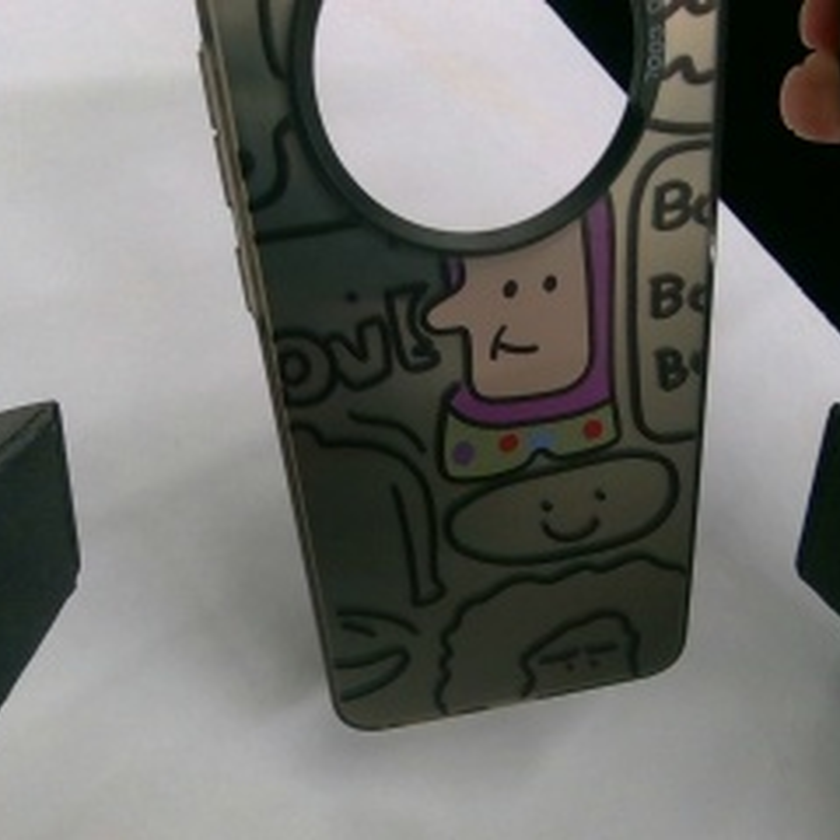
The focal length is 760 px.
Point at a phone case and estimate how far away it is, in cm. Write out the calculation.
Location: (488, 358)
Edge pixels: (267, 364), (705, 364)
Size in pixels = 705 - 267 = 438 px
Physical size ≈ 7.8 cm
Depth = focal length · physical size / size in pixels = 760 · 7.8 / 438 = 13.5 cm
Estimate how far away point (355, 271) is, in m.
0.122
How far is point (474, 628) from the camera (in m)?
0.154
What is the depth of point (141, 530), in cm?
18.8
